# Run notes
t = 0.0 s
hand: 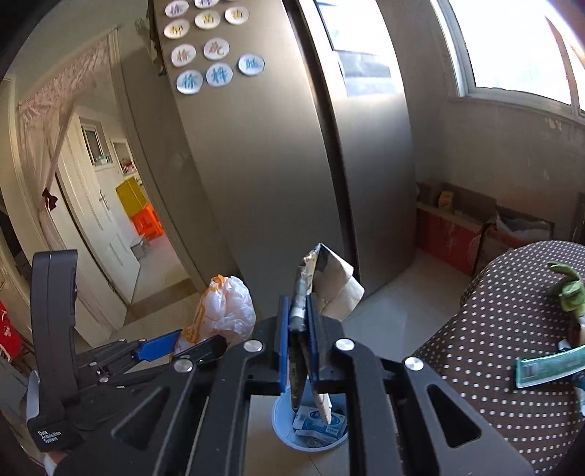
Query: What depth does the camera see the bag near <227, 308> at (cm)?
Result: approximately 17.8cm
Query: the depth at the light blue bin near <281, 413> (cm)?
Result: approximately 55.4cm
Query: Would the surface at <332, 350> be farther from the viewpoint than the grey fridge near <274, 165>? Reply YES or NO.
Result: NO
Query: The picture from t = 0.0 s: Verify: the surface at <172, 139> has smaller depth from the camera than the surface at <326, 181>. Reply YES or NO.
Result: NO
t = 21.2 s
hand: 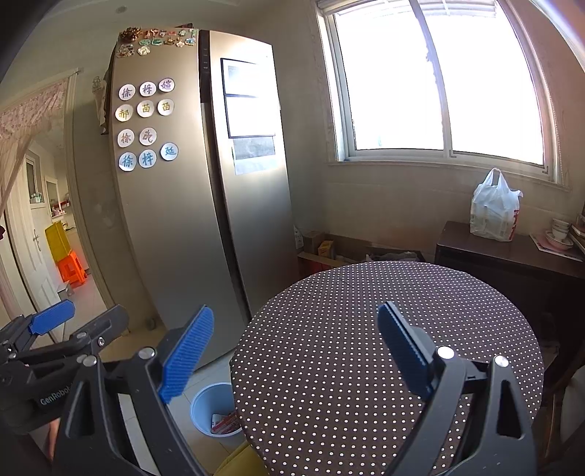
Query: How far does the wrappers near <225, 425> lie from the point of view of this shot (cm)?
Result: approximately 65.2cm
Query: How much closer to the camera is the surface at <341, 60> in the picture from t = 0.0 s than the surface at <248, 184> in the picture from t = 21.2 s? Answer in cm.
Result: 50.8cm
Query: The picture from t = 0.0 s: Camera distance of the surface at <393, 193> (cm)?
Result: approximately 92.0cm
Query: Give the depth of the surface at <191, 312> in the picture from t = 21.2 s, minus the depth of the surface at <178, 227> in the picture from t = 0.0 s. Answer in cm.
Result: -30.7cm
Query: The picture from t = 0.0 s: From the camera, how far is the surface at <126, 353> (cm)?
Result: approximately 13.7cm
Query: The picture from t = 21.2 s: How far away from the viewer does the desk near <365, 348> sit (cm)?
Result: approximately 31.9cm
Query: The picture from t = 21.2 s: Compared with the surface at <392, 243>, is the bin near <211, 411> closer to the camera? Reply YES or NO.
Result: YES
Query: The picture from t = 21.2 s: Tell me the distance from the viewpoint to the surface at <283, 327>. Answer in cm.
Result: approximately 39.3cm
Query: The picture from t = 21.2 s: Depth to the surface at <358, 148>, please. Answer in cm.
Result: approximately 145.9cm
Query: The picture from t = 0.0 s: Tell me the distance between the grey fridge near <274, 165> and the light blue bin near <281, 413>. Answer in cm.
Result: approximately 77.8cm
